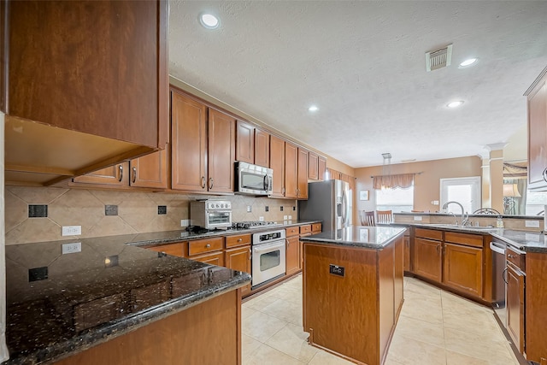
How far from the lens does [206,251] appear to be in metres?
2.41

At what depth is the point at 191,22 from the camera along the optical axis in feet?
5.65

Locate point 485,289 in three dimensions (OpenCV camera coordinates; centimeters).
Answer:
(242, 122, 271)

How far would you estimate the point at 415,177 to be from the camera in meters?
7.25

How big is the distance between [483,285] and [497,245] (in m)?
0.59

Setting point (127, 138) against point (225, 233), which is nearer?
point (127, 138)

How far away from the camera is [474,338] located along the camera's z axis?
2.10 metres

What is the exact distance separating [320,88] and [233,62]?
103 cm

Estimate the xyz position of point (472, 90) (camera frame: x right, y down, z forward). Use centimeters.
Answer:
(229, -107, 273)

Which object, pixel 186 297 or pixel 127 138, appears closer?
pixel 127 138

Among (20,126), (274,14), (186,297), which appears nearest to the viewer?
(20,126)

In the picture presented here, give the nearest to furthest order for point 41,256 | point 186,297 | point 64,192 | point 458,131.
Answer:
1. point 186,297
2. point 41,256
3. point 64,192
4. point 458,131

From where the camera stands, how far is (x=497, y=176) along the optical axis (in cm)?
489

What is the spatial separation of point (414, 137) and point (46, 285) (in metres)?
5.37

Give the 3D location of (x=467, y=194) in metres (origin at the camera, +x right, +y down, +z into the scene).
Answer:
(5.35, 0.33, 6.50)

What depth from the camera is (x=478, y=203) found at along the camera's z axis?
636 centimetres

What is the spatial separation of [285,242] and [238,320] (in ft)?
8.98

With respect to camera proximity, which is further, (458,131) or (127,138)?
(458,131)

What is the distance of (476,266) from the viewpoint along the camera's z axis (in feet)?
9.15

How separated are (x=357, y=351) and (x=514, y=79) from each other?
3.10 m

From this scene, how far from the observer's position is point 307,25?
1.74 m

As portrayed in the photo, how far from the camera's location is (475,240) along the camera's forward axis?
280cm

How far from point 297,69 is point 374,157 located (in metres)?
5.02
